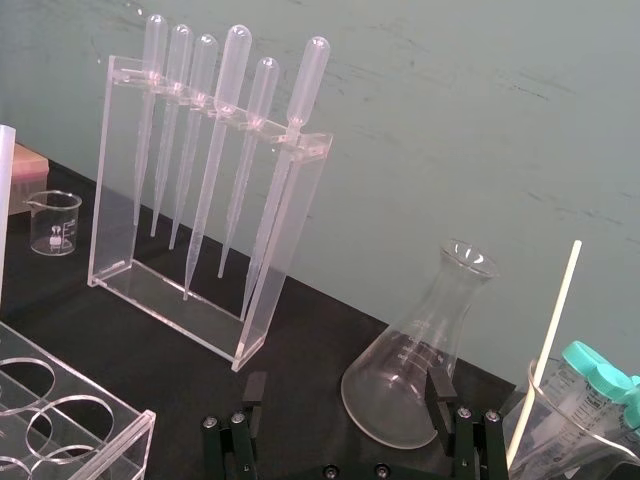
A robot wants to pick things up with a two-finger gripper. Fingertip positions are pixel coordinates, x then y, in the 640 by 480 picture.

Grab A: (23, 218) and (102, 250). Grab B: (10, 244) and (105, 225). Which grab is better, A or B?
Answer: B

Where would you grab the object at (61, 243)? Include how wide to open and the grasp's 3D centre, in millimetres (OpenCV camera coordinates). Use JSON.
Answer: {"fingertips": [[10, 227], [92, 230]], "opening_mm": 62, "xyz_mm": [-247, -16, 357]}

